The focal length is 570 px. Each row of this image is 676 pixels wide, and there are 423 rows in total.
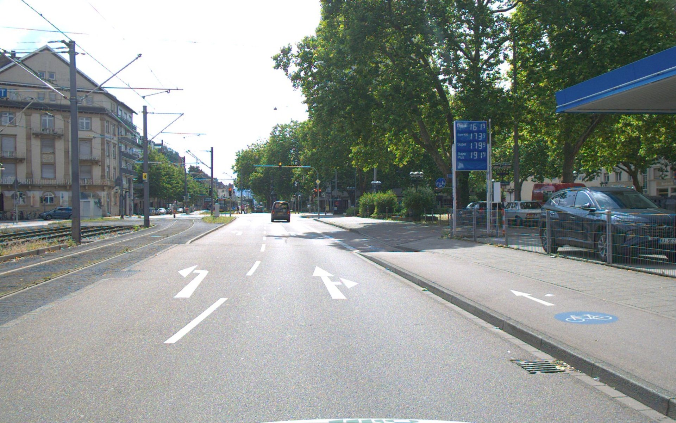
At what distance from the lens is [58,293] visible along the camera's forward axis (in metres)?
9.53

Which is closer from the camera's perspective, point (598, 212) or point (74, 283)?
point (74, 283)

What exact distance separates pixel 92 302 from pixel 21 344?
2.67 metres

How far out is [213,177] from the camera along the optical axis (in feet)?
207

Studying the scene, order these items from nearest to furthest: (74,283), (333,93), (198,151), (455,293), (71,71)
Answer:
(455,293) < (74,283) < (71,71) < (333,93) < (198,151)

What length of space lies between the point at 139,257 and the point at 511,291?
10794 millimetres

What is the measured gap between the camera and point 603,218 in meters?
12.0

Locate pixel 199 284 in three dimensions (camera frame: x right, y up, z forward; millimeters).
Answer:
(-2691, -1370, 10651)

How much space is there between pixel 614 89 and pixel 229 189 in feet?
167

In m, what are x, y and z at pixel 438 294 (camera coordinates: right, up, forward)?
(1.66, -1.43, 9.89)

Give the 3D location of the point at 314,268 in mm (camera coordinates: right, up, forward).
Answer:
(-699, -1378, 13711)

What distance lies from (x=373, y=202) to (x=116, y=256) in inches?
1720

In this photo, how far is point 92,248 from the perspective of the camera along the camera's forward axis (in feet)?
63.3

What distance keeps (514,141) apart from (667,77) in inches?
1014

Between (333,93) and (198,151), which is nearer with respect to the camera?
(333,93)

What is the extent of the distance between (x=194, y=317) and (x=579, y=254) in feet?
32.9

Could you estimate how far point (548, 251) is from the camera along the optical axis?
14.1 m

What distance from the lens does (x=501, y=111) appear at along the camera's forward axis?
114ft

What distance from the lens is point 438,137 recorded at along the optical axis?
44.0m

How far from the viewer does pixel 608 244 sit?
11771 mm

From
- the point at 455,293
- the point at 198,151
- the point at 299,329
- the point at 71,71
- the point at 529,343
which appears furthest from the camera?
the point at 198,151

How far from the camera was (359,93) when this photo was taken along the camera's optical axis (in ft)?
121

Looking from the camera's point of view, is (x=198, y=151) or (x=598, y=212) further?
(x=198, y=151)
